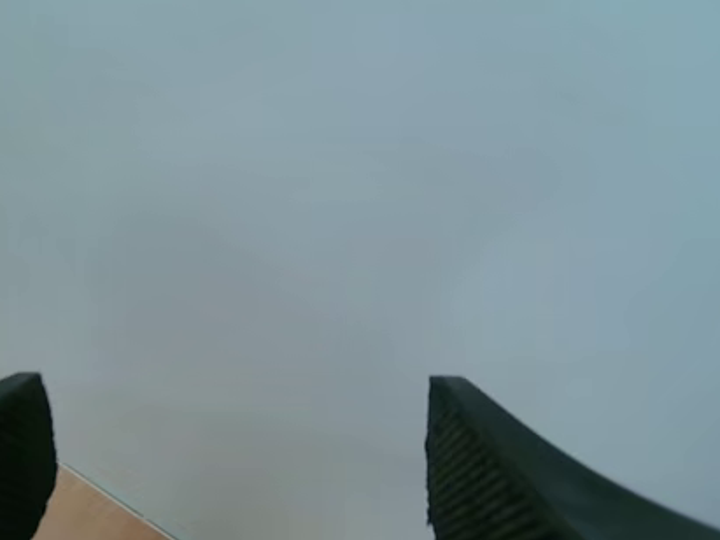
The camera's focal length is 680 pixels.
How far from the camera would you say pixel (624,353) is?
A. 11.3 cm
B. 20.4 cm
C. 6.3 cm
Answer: B
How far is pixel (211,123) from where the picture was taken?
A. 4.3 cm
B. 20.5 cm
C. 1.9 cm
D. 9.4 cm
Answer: B
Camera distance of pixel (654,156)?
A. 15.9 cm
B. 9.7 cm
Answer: A
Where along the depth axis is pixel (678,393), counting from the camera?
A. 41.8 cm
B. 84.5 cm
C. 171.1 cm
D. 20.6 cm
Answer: D
